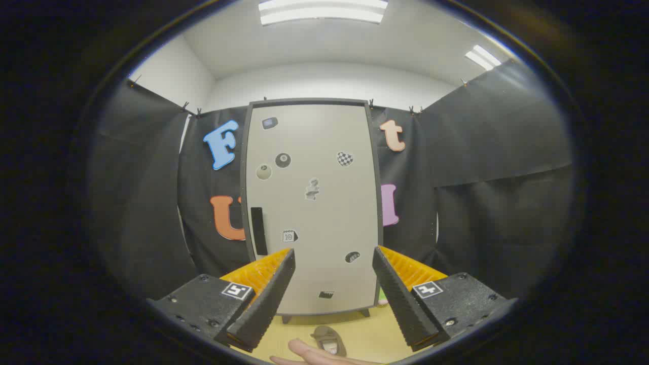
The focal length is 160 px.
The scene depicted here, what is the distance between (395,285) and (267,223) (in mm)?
415

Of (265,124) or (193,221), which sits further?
(193,221)

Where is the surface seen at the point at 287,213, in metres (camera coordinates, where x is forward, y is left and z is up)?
(0.442, 0.116, -0.095)

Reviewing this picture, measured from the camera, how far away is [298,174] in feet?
1.51

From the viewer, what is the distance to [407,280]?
0.08m

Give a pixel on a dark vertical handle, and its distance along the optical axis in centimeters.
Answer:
[258,231], 41.2 centimeters

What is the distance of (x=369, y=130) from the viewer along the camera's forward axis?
1.665 feet

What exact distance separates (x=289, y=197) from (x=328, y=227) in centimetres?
14.9

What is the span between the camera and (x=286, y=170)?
45.8 cm

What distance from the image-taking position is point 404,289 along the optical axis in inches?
2.73

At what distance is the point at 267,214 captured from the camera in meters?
0.43

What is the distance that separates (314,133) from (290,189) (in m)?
0.21

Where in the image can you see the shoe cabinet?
(324, 203)

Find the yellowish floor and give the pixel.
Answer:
(370, 329)

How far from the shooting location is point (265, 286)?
0.258 ft

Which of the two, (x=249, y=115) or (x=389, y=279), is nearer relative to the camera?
(x=389, y=279)

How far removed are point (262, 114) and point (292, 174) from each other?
10.48 inches

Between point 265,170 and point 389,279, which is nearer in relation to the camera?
point 389,279

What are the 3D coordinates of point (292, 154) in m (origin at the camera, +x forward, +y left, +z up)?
(0.466, 0.107, 0.101)

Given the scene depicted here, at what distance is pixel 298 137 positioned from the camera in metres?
0.47
